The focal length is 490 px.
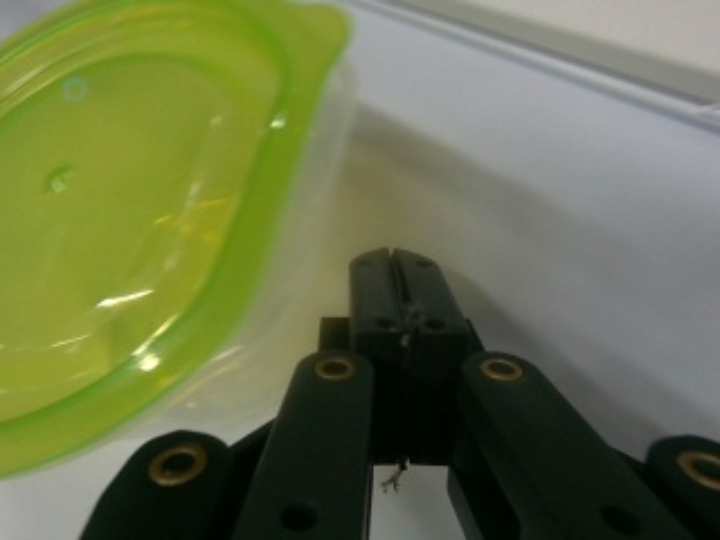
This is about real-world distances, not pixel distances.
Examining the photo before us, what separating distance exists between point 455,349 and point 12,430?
114 mm

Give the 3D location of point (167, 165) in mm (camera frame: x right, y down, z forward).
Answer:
(-64, -35, 161)

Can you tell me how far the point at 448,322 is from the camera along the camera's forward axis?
0.079 m

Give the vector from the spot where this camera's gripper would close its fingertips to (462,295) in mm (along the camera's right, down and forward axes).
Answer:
(20, 0, 7)

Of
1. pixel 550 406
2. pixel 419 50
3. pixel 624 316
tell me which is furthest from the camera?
pixel 419 50

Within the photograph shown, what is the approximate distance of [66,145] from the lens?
0.174 metres

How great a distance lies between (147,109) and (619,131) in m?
0.151

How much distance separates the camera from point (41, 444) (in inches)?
4.59

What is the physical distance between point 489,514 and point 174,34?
0.185 metres

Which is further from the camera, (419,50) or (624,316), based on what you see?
(419,50)

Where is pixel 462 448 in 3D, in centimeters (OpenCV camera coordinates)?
(1.6, 2.7, 7.5)

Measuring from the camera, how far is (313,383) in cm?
7.0

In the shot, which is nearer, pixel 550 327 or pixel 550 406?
pixel 550 406

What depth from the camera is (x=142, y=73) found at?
0.583 feet

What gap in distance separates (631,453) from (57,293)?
15.7 cm

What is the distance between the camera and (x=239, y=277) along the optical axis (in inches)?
5.07

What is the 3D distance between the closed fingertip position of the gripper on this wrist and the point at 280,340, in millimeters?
25

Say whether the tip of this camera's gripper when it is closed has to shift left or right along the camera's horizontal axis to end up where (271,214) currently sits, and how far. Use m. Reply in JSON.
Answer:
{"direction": "left", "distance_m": 0.030}

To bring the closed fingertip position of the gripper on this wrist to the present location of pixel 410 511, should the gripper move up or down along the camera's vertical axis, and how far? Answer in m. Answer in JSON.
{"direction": "down", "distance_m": 0.037}

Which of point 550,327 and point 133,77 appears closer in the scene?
point 550,327

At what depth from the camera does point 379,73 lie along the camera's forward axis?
6.32 inches

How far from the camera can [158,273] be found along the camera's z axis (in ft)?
0.451

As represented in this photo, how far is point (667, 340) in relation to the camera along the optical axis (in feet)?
0.337

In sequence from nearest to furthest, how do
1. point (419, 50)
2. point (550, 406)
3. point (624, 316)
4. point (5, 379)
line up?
point (550, 406) → point (624, 316) → point (5, 379) → point (419, 50)

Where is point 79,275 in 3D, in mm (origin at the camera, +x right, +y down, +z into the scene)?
(-87, 2, 148)
